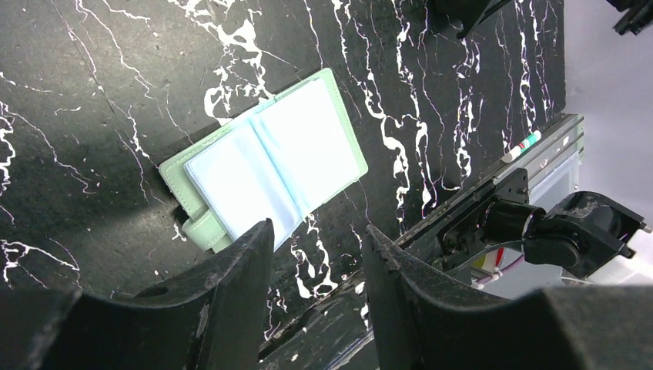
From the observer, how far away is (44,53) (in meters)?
0.182

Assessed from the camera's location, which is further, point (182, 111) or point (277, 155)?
point (277, 155)

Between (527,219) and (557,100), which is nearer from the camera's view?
(527,219)

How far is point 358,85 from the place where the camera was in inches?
11.96

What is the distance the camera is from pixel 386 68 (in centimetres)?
31.8

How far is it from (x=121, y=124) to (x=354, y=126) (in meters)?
0.188

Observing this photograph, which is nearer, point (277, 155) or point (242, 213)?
point (242, 213)

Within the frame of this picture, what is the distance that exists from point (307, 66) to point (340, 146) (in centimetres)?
7.2

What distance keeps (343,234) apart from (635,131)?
1.743 ft

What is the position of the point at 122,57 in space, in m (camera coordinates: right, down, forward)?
(-0.122, -0.080, 0.202)

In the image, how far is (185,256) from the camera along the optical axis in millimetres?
245

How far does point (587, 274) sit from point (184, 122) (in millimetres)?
418

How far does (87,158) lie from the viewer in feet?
0.662

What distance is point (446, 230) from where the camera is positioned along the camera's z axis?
1.351 feet

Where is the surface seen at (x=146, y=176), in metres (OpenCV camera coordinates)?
(-0.117, -0.008, 0.222)

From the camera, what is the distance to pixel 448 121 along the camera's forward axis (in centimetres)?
38.3

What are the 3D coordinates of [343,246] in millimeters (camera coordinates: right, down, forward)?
(22, 57, 329)

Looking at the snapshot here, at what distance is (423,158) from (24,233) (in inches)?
13.59

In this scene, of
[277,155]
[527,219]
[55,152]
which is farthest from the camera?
[527,219]

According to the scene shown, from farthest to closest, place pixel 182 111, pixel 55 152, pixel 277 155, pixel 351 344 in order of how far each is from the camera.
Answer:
pixel 351 344 > pixel 277 155 > pixel 182 111 > pixel 55 152

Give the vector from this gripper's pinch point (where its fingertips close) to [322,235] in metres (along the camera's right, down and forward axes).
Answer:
(0.004, 0.026, 0.163)

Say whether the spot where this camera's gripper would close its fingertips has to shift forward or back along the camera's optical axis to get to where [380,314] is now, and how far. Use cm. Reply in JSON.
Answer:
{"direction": "back", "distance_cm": 5.2}

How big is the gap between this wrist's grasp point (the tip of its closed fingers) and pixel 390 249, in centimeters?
4.8

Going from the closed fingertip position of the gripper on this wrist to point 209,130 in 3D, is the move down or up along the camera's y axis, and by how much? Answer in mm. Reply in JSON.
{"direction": "up", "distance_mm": 59}

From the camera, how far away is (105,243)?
0.707 ft

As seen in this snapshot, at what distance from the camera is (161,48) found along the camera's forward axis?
213 millimetres

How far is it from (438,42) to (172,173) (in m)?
0.297
